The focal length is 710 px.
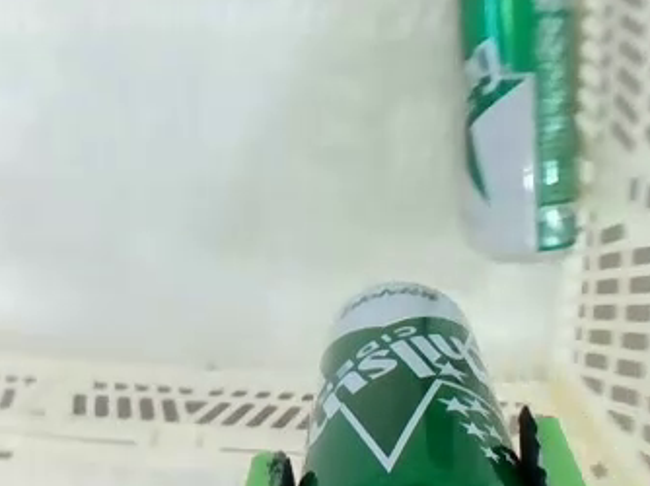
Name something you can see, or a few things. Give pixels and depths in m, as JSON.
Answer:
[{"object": "can", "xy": [411, 448], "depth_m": 0.125}]

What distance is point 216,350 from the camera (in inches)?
14.61

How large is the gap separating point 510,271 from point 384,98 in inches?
4.30

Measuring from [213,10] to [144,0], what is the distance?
3.6cm

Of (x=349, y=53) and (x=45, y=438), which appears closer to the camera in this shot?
(x=45, y=438)

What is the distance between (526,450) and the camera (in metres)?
0.14

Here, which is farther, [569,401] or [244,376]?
[244,376]

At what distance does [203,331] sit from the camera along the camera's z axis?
369mm

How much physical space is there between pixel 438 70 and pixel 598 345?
0.497 ft

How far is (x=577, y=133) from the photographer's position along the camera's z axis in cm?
30.4

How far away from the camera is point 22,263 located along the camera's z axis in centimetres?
36.5

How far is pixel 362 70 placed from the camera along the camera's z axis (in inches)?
13.35

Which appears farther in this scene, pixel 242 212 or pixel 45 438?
pixel 242 212

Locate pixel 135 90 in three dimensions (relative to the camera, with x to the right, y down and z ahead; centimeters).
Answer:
(-9.6, -7.8, 34.5)

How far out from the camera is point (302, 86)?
13.47 inches

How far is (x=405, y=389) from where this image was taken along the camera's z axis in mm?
146

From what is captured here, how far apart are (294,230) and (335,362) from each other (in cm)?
18.7

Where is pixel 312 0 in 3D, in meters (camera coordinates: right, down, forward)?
(-0.007, -0.119, 0.333)
